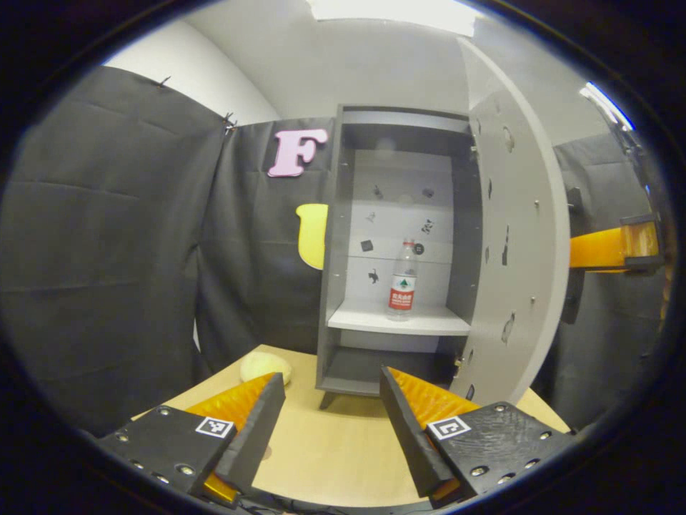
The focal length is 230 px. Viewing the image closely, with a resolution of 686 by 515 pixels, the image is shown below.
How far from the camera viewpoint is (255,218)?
1.005 m

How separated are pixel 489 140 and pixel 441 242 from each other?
0.460 meters

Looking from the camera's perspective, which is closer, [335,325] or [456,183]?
[335,325]

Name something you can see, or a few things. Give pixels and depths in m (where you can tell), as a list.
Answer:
- clear water bottle (403, 280)
- pale round coaster (265, 367): 0.619 m
- grey cabinet (337, 236)

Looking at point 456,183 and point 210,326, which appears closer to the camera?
point 456,183

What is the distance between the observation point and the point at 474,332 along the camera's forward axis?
1.458ft

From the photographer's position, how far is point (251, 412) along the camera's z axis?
0.277 feet

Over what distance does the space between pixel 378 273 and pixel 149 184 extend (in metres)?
1.062

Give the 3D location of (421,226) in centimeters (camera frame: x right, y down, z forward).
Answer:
(27.9, -12.6, 77.2)

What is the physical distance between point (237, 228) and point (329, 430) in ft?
3.285

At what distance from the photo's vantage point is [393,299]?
1.900 feet

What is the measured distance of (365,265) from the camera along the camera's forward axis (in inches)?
31.71

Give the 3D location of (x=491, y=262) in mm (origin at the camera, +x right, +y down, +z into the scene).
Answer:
(320, 10, 416)

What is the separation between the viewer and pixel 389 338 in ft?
2.484

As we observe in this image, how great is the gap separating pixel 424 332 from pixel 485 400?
250 millimetres

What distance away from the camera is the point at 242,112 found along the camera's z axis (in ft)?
5.336

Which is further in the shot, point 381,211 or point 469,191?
point 381,211

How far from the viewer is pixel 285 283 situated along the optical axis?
3.180 feet
